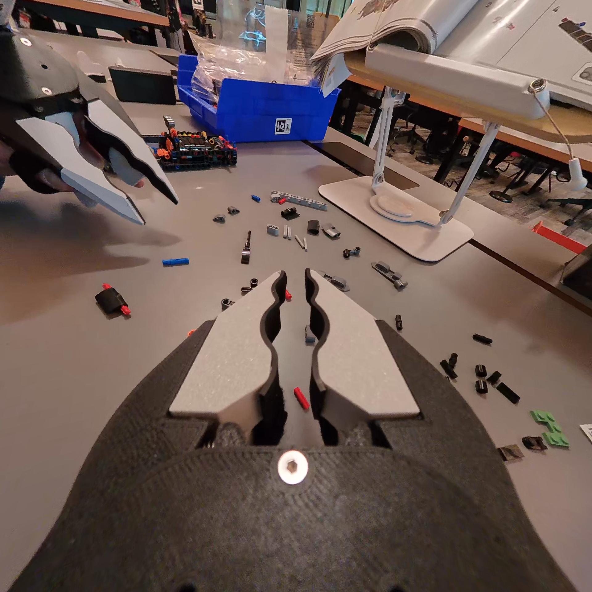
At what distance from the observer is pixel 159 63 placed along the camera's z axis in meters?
1.01

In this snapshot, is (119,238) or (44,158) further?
(119,238)

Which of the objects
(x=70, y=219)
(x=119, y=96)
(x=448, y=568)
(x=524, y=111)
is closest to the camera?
(x=448, y=568)

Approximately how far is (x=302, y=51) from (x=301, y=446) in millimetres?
625

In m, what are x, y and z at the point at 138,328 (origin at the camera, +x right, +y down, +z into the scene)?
(-0.124, 0.025, 0.196)

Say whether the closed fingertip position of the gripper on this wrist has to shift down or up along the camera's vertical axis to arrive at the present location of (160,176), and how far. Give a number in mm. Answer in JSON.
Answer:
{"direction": "up", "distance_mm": 104}

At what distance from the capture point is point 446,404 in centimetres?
6.6

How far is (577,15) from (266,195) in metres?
0.34

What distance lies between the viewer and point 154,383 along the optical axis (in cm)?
7.0

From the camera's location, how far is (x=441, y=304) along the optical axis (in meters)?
0.27

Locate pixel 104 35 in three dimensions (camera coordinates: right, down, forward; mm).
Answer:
(-1148, -1558, 1487)

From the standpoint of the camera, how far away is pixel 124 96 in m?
0.58

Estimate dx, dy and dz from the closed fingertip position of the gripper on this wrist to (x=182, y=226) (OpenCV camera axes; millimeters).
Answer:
(-135, -67, 141)

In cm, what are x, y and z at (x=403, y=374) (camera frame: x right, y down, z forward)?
(3.2, 2.3, 7.4)

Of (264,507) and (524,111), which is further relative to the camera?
(524,111)

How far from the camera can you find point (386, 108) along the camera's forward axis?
34.5 centimetres

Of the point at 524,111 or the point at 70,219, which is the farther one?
the point at 70,219

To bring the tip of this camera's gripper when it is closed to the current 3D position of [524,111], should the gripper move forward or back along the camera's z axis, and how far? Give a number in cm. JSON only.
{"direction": "forward", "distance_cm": 6.8}

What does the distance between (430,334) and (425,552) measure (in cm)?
22.9

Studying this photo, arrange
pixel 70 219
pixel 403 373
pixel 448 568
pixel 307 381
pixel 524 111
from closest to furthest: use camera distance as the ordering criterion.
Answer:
pixel 448 568, pixel 403 373, pixel 307 381, pixel 524 111, pixel 70 219

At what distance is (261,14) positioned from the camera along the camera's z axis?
0.40 metres

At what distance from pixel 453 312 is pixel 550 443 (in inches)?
4.92

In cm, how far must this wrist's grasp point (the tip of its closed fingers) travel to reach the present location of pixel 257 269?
12.0

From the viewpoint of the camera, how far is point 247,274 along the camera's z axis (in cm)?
25.7

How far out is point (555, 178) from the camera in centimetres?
349.7

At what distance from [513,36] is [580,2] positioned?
0.152ft

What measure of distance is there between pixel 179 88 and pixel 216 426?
72.1 centimetres
